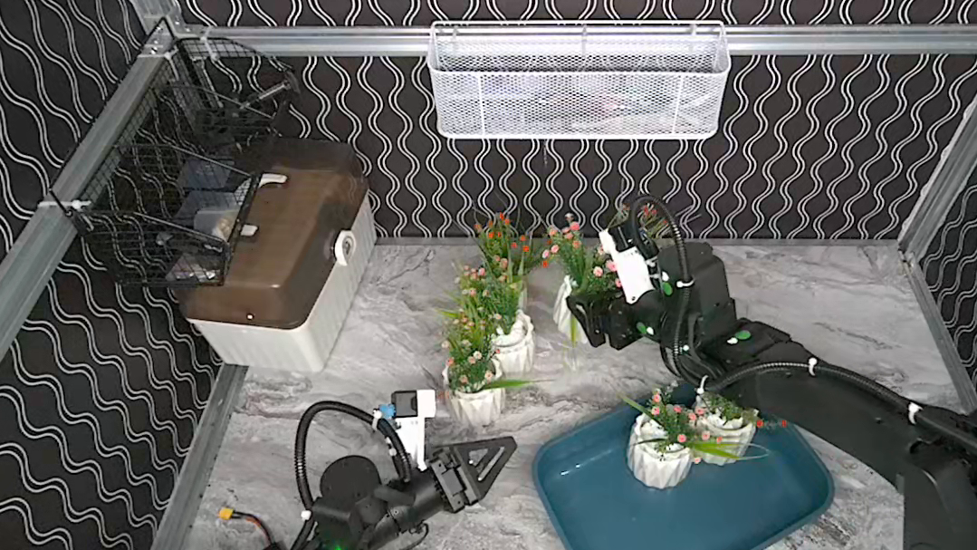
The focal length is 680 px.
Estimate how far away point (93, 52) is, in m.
0.815
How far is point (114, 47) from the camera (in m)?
0.856
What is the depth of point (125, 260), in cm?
86.2
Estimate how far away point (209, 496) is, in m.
0.928
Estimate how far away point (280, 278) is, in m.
0.918
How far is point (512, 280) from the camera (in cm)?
100.3
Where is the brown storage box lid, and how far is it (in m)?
(295, 224), 0.969 m
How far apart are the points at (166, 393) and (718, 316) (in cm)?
77.4
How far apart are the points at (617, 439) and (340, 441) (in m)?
0.401
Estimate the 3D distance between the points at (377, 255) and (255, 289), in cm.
26.8
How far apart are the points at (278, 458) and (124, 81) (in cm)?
53.4
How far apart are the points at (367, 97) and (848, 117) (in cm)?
75.8
